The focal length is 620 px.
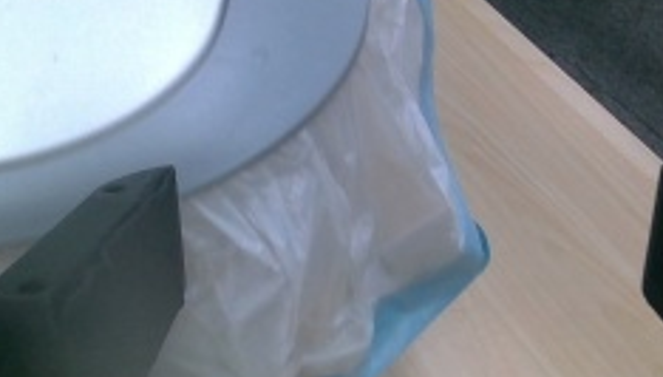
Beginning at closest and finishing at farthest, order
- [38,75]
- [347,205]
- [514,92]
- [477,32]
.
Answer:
[38,75] → [347,205] → [514,92] → [477,32]

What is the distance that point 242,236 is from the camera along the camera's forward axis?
141mm

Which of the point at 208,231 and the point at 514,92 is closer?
the point at 208,231

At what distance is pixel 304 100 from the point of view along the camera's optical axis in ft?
0.466

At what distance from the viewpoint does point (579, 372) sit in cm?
34.5

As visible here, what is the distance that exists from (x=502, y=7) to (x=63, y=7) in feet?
4.834

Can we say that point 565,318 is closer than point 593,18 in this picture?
Yes

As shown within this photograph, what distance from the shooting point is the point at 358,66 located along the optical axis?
0.512 ft

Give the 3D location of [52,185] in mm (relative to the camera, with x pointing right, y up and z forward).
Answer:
(-56, 1, 126)

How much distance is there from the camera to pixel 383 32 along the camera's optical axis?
0.698ft

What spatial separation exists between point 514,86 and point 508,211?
116 millimetres

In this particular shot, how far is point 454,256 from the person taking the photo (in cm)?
21.6

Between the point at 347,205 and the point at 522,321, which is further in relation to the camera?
the point at 522,321

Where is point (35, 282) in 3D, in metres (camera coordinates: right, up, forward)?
(-0.031, -0.010, 0.066)

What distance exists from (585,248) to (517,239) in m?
0.043

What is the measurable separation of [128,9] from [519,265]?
303mm

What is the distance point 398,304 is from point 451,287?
21 mm

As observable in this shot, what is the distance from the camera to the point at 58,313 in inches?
2.54

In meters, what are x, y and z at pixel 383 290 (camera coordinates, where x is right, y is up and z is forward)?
(0.019, -0.037, 0.225)

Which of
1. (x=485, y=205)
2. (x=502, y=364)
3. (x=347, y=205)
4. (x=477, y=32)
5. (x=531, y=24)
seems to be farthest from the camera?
(x=531, y=24)

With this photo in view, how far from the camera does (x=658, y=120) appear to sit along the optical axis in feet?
4.126

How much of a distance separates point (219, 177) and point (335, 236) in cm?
3.9

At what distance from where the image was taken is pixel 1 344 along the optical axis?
0.214 feet
